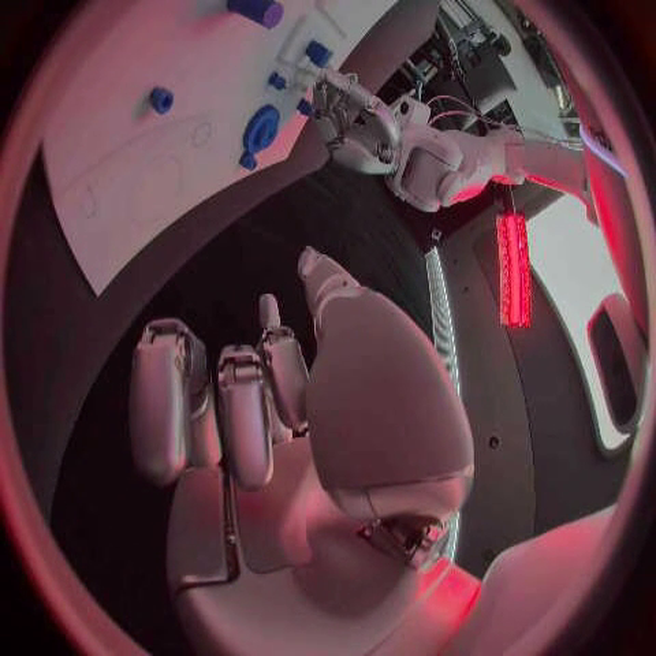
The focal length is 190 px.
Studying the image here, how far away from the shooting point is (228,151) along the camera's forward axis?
0.577 feet

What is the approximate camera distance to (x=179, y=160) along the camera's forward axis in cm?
11.9

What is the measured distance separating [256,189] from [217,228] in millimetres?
112

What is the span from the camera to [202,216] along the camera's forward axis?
239 millimetres

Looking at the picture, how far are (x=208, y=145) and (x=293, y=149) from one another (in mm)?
270

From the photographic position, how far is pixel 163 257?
0.199 metres

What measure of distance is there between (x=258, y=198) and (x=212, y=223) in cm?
15.9

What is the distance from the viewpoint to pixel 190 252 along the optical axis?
0.267 meters

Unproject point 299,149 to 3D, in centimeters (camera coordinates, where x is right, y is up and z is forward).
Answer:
(-5.8, 35.2, 37.6)

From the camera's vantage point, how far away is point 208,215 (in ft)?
0.825

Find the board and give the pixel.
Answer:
[125,137]

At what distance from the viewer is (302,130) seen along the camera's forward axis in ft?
1.012

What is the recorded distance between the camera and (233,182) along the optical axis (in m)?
0.236

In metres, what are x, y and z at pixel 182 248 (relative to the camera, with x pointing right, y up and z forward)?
(-0.228, 0.101, 0.235)
